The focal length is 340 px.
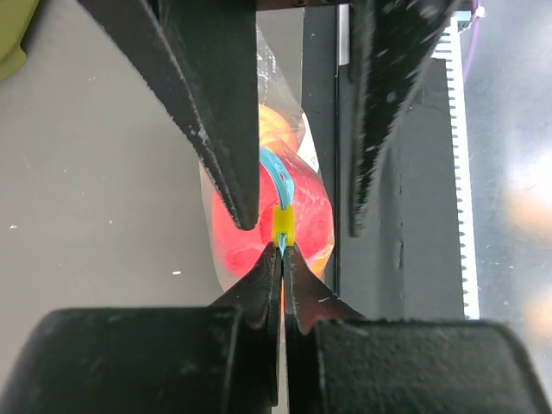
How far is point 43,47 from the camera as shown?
391mm

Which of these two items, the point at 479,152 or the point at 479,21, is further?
the point at 479,21

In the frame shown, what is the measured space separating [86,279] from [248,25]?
322mm

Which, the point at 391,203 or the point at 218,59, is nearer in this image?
the point at 218,59

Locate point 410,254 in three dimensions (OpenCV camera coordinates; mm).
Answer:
(123, 45, 319)

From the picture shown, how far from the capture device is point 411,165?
0.335 m

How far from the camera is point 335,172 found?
0.345 meters

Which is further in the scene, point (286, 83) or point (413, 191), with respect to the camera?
point (286, 83)

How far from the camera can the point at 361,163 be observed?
89 mm

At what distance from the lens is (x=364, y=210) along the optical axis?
0.338ft

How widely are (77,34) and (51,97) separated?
8.2cm

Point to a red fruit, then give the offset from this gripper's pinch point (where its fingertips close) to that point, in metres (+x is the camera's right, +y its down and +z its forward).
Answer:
(315, 216), offset (0.017, -0.015, 0.024)

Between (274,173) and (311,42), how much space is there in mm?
274

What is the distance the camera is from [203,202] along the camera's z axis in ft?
1.121

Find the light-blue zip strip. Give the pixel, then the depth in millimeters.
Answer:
(272, 168), 162 millimeters

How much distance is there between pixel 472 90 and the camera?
1.145ft

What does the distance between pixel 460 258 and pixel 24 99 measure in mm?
496

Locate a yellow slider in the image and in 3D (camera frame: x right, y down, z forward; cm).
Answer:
(282, 225), at (0.1, 0.8, 14.3)

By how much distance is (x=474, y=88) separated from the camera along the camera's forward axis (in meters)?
0.349

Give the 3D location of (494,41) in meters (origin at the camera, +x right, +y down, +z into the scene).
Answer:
(0.231, -0.179, 0.359)
